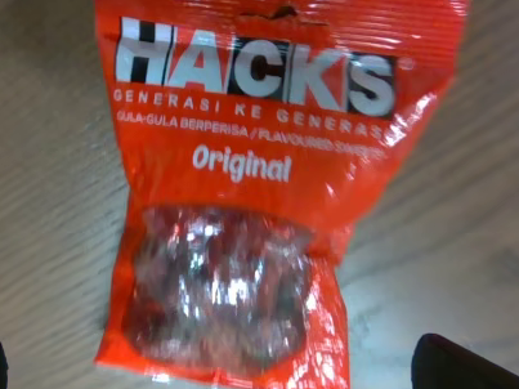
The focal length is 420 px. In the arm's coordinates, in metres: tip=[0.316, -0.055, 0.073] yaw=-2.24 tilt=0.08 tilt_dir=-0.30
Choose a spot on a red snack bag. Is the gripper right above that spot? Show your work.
Red snack bag: at (278, 83)
Spot straight below the gripper: (207, 259)
Error right in the picture ≈ 0.021 m
Error up in the picture ≈ 0.060 m
Picture right, in the arm's axes = (cos(yaw), sin(yaw)) = (cos(-2.24), sin(-2.24)) = (-0.620, -0.784)
Picture up, in the arm's axes = (-sin(yaw), cos(yaw)) = (0.784, -0.620)
Move = error right × picture right + error up × picture up = 0.021 × (-0.620, -0.784) + 0.060 × (0.784, -0.620) = (0.034, -0.054) m
Target = tip + move = (0.316, -0.055) + (0.034, -0.054) = (0.350, -0.109) m
Distance to move = √(0.034² + (-0.054)²) = 0.064 m
Lined up (within 0.02 m)? 0.064 ≥ 0.02, so no
